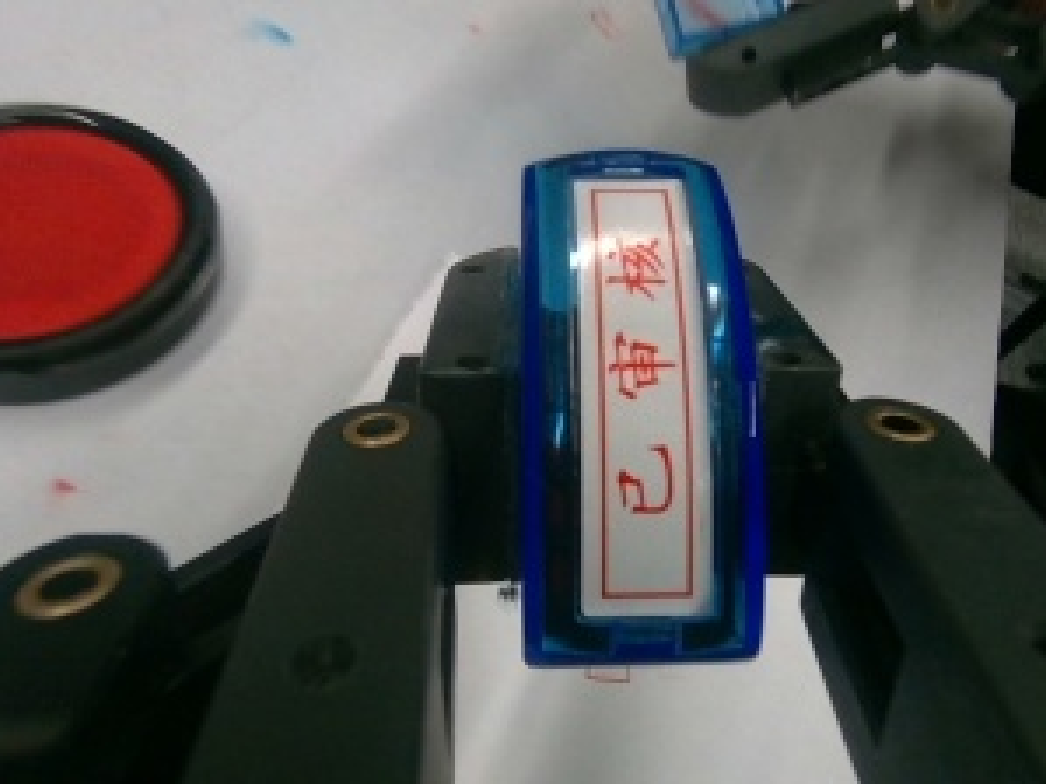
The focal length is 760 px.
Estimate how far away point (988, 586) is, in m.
0.057
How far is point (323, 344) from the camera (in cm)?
16.6
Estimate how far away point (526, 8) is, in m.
0.248
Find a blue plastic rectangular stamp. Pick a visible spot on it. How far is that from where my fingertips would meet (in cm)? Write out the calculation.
Where the fingertips would meet: at (593, 331), depth ≈ 10.8 cm
Blue plastic rectangular stamp: at (645, 512), depth ≈ 8.0 cm
Ahead = object depth − fingertip depth = 8.0 − 10.8 = -2.8 cm
Right of the fingertips ≈ 0.4 cm
Down from the fingertips ≈ 2.0 cm
Straight-line distance = √(ahead² + right² + down²) = √((-2.8)² + 0.4² + 2.0²) = 3.5 cm
